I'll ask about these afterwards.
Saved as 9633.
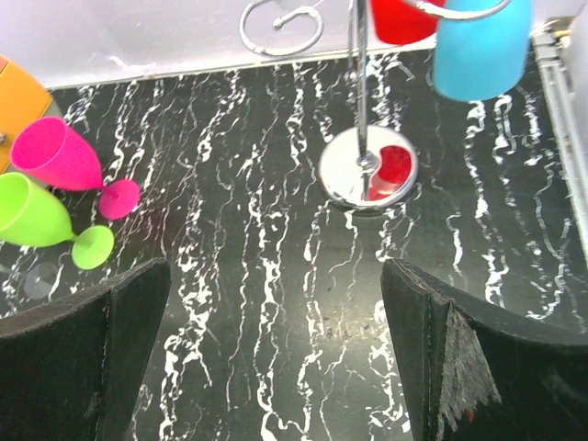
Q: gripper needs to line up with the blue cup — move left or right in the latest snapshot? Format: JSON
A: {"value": "right"}
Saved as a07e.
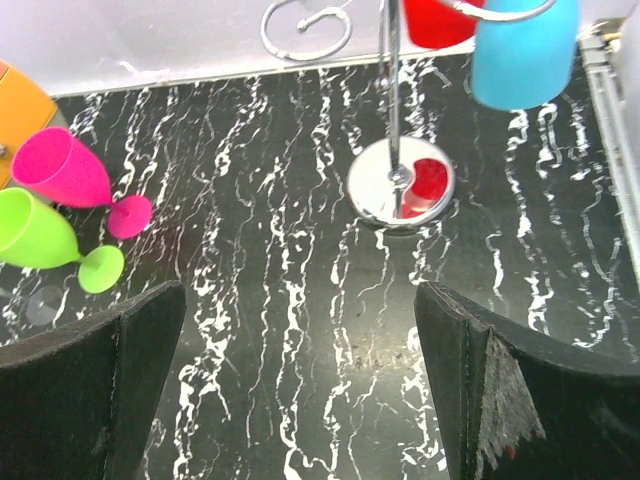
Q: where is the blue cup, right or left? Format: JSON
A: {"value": "right"}
